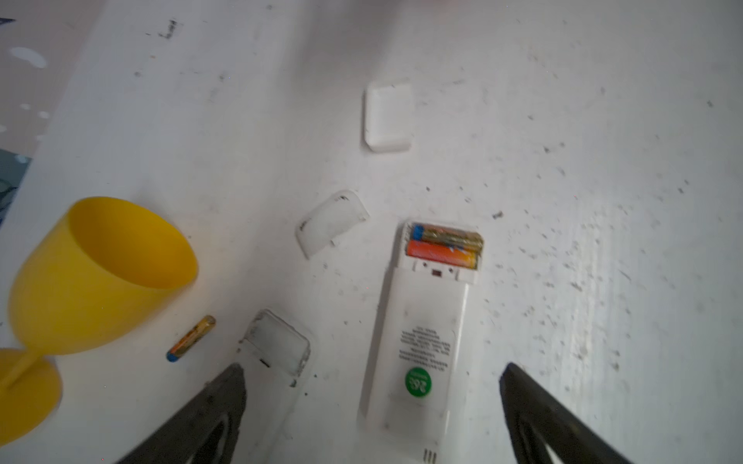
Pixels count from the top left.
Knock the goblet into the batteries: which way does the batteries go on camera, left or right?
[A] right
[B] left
[A] right

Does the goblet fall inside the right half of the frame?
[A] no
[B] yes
[A] no

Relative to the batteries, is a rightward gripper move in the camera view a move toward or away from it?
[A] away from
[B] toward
[B] toward

